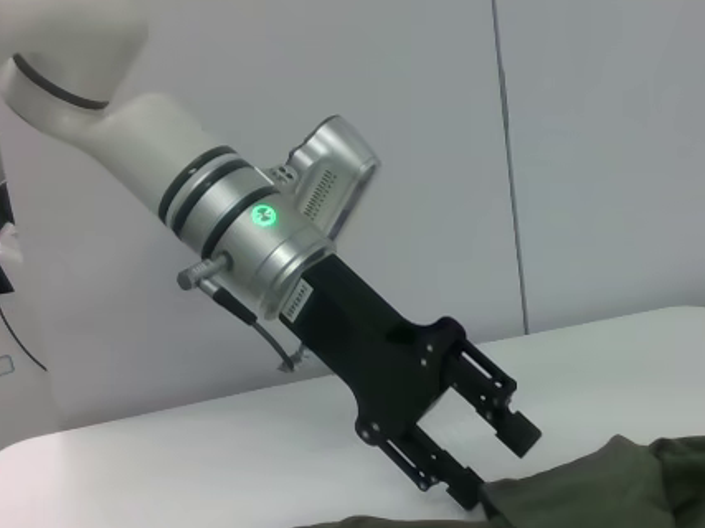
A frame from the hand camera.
Length of the straight line joining point <511, 157> and point <281, 236>?
1) 391 mm
2) 215 mm
3) 65 mm
4) 118 mm
Answer: 1
Depth check: is point <511, 157> in front of point <611, 403> from the camera's point of view?
1) No
2) Yes
Answer: 1
Camera-wise, point <251, 228> or point <586, 119>, which is closer?
1) point <586, 119>
2) point <251, 228>
Answer: 2
Need depth of point <157, 357> from the camera.
1) 1400 mm
2) 848 mm
Answer: 2
